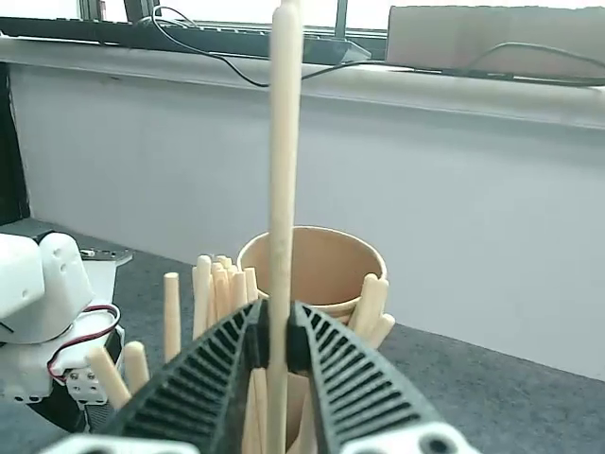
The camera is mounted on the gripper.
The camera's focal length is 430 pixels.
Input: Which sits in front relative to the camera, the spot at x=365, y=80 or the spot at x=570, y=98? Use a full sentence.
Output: Between the spot at x=365, y=80 and the spot at x=570, y=98, the one closer to the camera is the spot at x=570, y=98.
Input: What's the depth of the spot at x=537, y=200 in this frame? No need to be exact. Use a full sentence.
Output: The depth of the spot at x=537, y=200 is 52 cm.
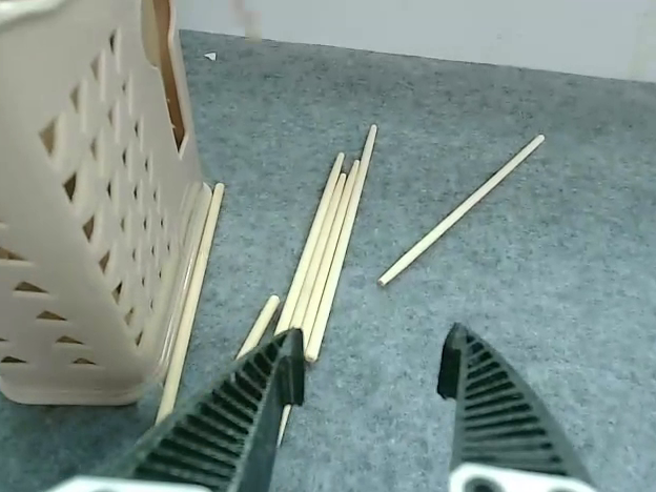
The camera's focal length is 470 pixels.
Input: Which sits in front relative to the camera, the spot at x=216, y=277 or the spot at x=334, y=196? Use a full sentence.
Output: Between the spot at x=216, y=277 and the spot at x=334, y=196, the one closer to the camera is the spot at x=216, y=277.
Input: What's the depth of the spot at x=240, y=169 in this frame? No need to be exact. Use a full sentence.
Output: The depth of the spot at x=240, y=169 is 28 cm.
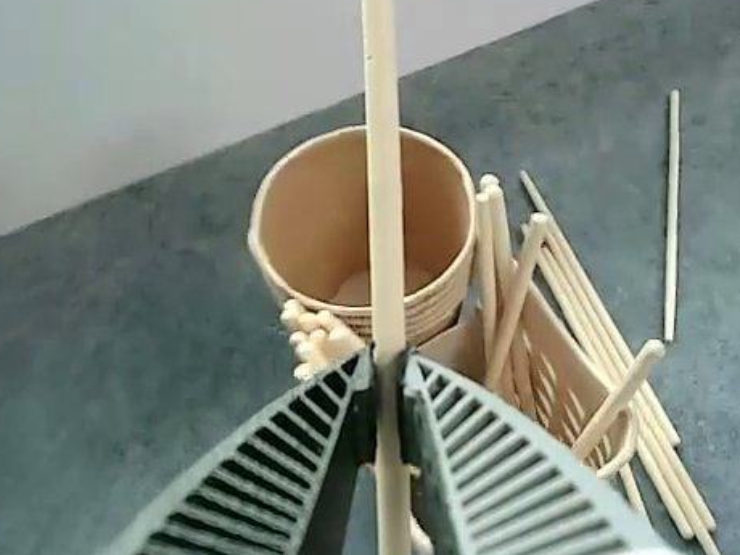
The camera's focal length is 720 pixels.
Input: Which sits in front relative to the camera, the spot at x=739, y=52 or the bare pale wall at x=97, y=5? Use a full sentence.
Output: Between the spot at x=739, y=52 and the bare pale wall at x=97, y=5, the one closer to the camera is the bare pale wall at x=97, y=5.
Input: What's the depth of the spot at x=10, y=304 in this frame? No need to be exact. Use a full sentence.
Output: The depth of the spot at x=10, y=304 is 50 cm.
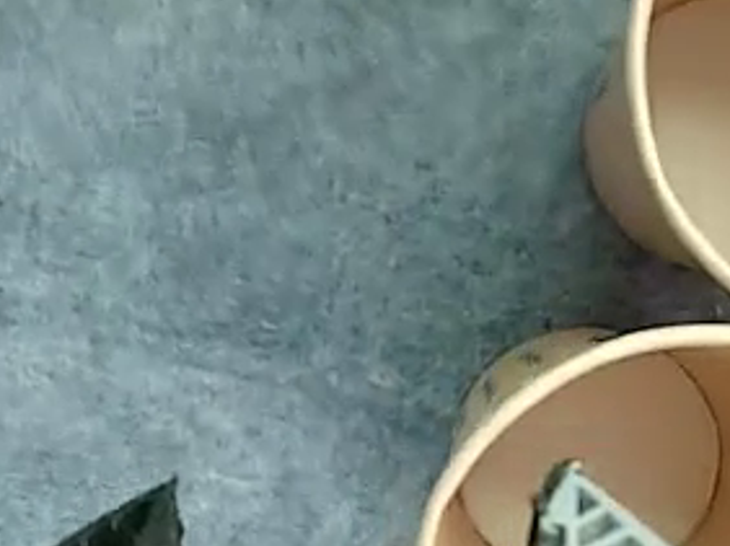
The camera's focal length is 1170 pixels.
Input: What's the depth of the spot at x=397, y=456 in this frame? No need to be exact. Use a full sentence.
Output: The depth of the spot at x=397, y=456 is 24 cm.
